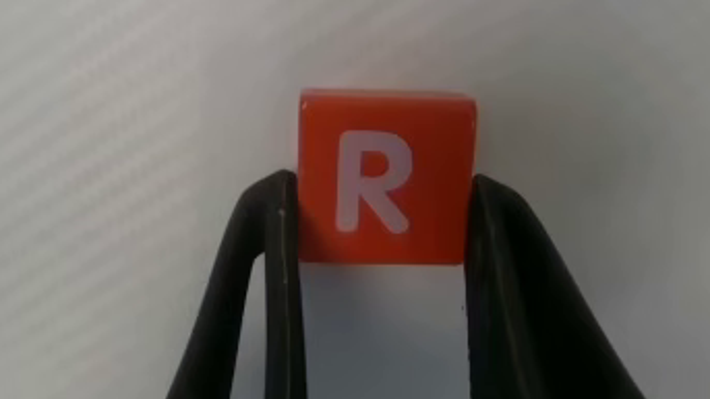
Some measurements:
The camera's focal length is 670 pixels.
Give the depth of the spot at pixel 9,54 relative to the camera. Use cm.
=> 11.9 centimeters
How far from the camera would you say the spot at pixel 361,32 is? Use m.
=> 0.124 meters
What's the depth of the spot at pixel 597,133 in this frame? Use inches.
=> 5.2 inches
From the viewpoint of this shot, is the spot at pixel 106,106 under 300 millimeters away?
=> yes
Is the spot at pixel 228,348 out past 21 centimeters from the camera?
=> no
